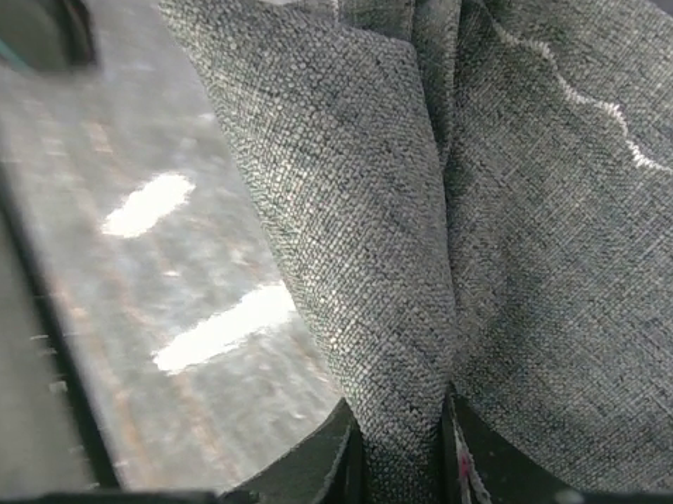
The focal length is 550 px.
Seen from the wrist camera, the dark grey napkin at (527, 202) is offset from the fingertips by 3 centimetres to the right.
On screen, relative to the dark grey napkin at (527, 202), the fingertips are lower.
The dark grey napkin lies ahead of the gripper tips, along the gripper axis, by 3 centimetres.
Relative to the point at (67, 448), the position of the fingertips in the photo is higher.
